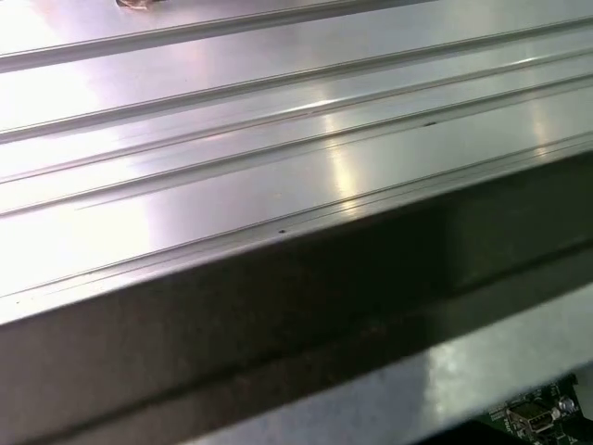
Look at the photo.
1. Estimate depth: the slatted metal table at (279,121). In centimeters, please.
20.6
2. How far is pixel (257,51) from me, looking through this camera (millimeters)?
209
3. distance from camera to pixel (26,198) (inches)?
7.1
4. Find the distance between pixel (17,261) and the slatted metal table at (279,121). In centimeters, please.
14.9
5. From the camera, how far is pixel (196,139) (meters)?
0.197
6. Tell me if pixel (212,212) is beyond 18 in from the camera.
no
